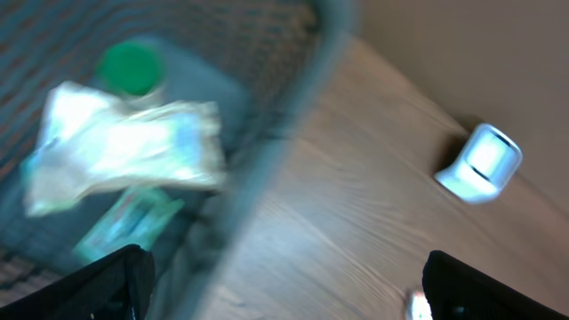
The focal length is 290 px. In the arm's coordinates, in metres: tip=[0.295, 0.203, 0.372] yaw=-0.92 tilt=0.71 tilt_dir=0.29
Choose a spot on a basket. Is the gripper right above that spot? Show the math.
Basket: pixel (250, 50)
Where the gripper would land: (215, 227)
Error right in the picture ~ 0.028 m
Error up in the picture ~ 0.244 m
Picture right, in the arm's axes = (cos(yaw), sin(yaw)) = (cos(-0.92), sin(-0.92)) = (0.606, -0.796)
Picture up, in the arm's axes = (-sin(yaw), cos(yaw)) = (0.796, 0.606)
Move = error right * picture right + error up * picture up = 0.028 * (0.606, -0.796) + 0.244 * (0.796, 0.606) = (0.211, 0.126) m
New position = tip + move = (0.295, 0.203) + (0.211, 0.126) = (0.506, 0.329) m
Length of the move = sqrt(0.211**2 + 0.126**2) = 0.246 m
Lined up (within 0.02 m)? 0.246 >= 0.02, so no
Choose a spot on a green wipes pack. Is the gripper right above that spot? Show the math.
Green wipes pack: pixel (133, 223)
Where the gripper would land: (215, 227)
Error right in the picture ~ -0.110 m
Error up in the picture ~ 0.006 m
Picture right, in the arm's axes = (cos(yaw), sin(yaw)) = (cos(-0.92), sin(-0.92)) = (0.606, -0.796)
Picture up, in the arm's axes = (-sin(yaw), cos(yaw)) = (0.796, 0.606)
Move = error right * picture right + error up * picture up = -0.110 * (0.606, -0.796) + 0.006 * (0.796, 0.606) = (-0.062, 0.091) m
New position = tip + move = (0.295, 0.203) + (-0.062, 0.091) = (0.233, 0.294) m
Length of the move = sqrt((-0.062)**2 + 0.091**2) = 0.110 m
Lined up (within 0.02 m)? 0.110 >= 0.02, so no
